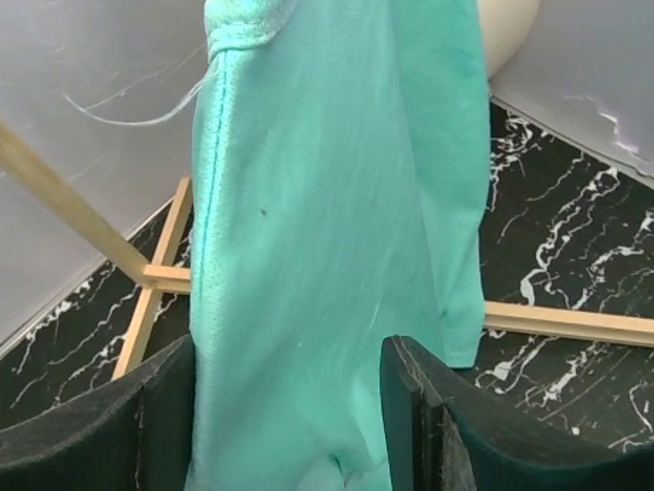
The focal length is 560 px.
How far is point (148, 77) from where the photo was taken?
60.9cm

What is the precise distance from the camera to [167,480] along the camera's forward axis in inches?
4.48

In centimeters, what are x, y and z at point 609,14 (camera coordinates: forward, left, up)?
(51.7, -25.4, 20.7)

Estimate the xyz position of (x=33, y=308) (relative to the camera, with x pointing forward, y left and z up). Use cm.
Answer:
(65.0, 34.7, -7.4)

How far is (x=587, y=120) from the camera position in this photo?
2.000ft

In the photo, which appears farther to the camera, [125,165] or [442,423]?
[125,165]

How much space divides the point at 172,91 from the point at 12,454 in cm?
62.2

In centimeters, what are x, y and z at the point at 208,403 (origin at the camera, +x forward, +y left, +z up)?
(13.9, 3.0, -4.0)

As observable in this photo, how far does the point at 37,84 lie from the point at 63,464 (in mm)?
552

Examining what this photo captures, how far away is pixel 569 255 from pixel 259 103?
0.490m

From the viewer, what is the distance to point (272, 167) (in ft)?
0.518

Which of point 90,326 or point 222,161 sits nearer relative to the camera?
point 222,161

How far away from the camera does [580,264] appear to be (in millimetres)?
553

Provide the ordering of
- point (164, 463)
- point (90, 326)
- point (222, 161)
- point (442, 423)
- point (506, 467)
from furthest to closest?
point (90, 326), point (222, 161), point (164, 463), point (442, 423), point (506, 467)

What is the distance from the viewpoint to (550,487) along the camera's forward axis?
0.051 meters

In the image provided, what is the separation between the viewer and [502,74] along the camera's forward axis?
0.651 metres

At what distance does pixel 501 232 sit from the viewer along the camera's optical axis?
1.921 ft

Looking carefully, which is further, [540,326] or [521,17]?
[521,17]

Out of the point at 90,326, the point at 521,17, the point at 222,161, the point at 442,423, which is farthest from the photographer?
the point at 90,326

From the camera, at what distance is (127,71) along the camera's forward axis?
588mm

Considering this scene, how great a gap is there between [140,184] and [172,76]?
139 mm

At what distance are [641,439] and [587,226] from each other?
8.33 inches
